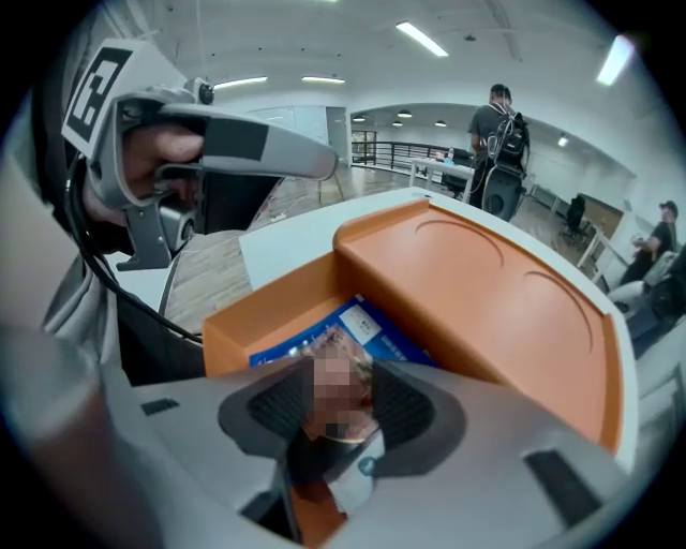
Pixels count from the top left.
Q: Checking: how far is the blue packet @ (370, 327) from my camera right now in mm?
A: 121
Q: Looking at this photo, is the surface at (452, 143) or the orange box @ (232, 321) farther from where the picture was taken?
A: surface at (452, 143)
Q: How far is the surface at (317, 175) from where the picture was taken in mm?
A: 88
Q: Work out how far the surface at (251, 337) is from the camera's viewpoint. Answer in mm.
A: 129
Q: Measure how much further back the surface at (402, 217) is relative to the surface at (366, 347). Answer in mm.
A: 40
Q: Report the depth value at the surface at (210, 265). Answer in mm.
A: 1479
